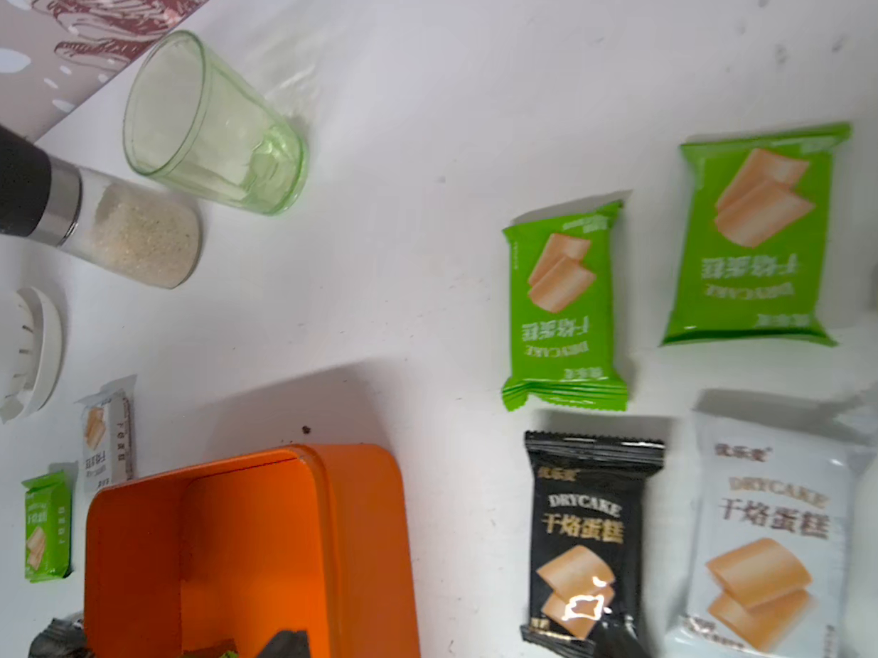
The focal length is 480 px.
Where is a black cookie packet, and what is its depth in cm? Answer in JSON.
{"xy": [594, 472], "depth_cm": 18.7}
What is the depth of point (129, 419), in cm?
37.1
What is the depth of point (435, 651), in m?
0.228
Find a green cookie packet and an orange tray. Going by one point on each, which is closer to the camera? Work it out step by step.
Green cookie packet: at (760, 200), depth ≈ 17.1 cm
Orange tray: at (253, 546), depth ≈ 28.9 cm
Depths: 17.1 < 28.9
Closer to the camera: green cookie packet
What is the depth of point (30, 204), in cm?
26.8
